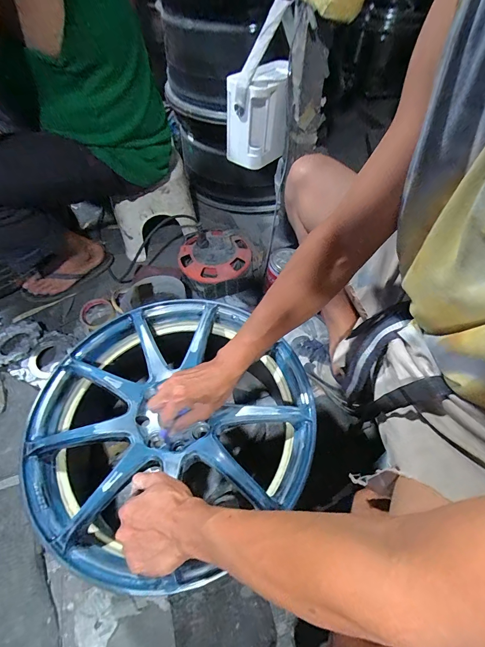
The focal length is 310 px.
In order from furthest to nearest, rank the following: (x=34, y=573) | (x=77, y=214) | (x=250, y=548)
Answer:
(x=77, y=214) > (x=34, y=573) > (x=250, y=548)

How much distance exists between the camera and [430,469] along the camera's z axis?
0.325 m

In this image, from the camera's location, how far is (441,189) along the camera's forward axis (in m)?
0.266

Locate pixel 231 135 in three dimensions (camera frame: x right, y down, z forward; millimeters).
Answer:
(-24, -408, 670)

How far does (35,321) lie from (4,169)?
386 mm

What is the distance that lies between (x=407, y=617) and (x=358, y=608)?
0.081 ft

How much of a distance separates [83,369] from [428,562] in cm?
51.8

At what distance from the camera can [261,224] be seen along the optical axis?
42.94 inches

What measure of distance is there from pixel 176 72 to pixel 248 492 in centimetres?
104.2

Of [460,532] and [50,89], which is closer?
[460,532]

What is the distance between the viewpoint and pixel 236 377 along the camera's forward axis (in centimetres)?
45.9

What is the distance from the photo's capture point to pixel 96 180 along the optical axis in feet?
2.238

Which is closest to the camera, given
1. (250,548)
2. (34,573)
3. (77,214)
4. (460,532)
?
(460,532)

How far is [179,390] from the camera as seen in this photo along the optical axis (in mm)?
437

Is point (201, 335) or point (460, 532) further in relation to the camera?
point (201, 335)

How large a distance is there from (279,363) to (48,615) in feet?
1.791

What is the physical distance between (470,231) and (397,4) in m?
1.612

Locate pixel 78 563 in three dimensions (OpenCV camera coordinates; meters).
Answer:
(-0.194, 0.285, 0.366)

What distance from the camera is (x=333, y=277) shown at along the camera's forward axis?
0.410 metres

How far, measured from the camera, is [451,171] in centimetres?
25.2

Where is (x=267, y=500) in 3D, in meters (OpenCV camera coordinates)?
(0.032, 0.229, 0.399)

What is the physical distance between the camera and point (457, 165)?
0.809 feet
